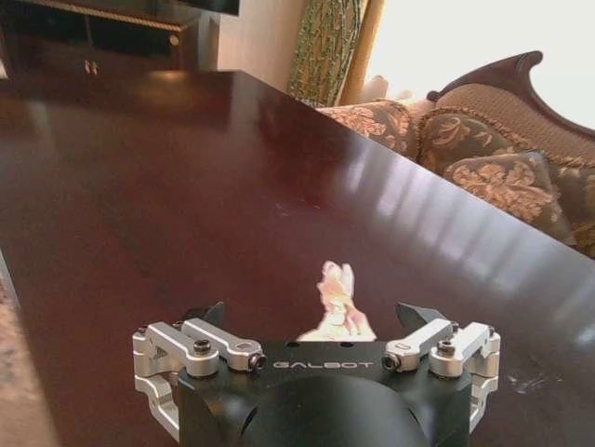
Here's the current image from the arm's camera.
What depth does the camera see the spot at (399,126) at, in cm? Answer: About 139 cm.
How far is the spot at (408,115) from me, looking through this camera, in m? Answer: About 1.44 m.
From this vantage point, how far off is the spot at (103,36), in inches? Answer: About 79 in.
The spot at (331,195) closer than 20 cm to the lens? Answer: No.
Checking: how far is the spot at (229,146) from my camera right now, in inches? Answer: About 18 in.
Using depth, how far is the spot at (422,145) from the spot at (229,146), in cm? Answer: About 116 cm.
